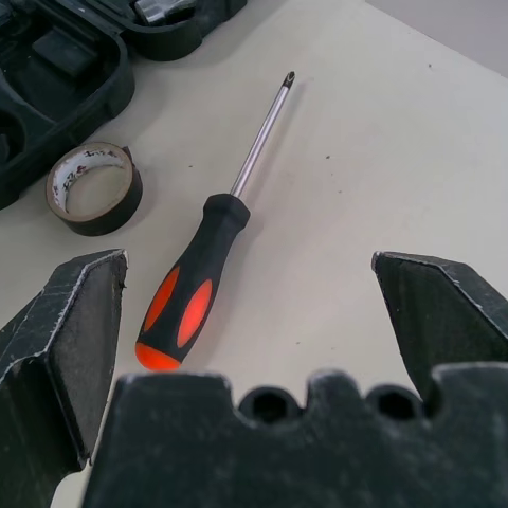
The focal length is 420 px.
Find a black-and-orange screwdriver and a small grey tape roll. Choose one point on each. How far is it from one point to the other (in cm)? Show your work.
Black-and-orange screwdriver: at (210, 255), depth ≈ 20.1 cm
Small grey tape roll: at (94, 189), depth ≈ 23.6 cm
Difference across the image ≈ 7.5 cm
Depth difference = 23.6 − 20.1 = 3.5 cm
Distance = √(difference across the image² + depth difference²) = √(7.5² + 3.5²) = 8.3 cm
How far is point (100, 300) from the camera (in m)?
0.081
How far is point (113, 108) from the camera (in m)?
0.255
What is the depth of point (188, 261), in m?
0.199
